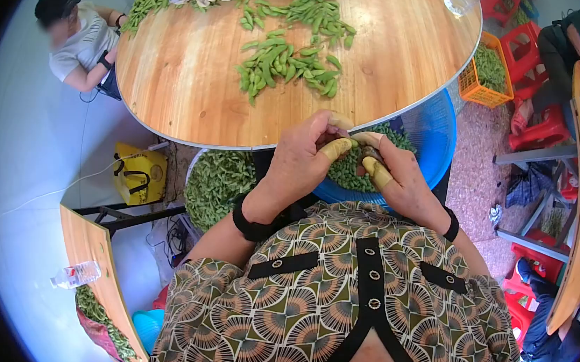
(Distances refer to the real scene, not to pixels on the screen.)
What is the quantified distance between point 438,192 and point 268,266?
18.81 inches

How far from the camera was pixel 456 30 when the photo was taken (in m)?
0.257

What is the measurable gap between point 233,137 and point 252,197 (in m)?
0.144

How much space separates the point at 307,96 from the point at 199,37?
29.7 cm

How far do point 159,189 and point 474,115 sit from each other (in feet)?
6.579

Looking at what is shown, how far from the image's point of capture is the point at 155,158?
1.160 metres

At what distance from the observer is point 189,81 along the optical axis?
37.3 centimetres

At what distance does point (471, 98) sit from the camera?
849 millimetres

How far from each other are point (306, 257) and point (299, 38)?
353 millimetres

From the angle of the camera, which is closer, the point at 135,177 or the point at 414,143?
the point at 414,143

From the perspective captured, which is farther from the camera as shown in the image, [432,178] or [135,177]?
[135,177]

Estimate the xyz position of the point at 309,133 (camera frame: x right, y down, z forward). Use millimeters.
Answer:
(21, -51, 229)

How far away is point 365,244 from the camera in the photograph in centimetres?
22.0

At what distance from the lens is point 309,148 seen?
233 millimetres

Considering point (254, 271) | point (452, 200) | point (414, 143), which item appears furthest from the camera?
point (452, 200)

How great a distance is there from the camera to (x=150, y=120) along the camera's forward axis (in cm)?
39.9

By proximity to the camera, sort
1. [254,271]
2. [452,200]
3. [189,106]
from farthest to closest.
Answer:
[452,200]
[189,106]
[254,271]

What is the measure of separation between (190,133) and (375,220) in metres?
0.355

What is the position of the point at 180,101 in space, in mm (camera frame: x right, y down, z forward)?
(-226, -158, 377)

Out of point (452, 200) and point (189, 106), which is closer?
point (189, 106)

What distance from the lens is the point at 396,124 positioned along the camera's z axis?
0.546 m

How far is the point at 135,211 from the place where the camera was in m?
1.175

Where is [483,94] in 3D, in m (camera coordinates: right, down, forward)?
(1.054, -0.459, 0.746)
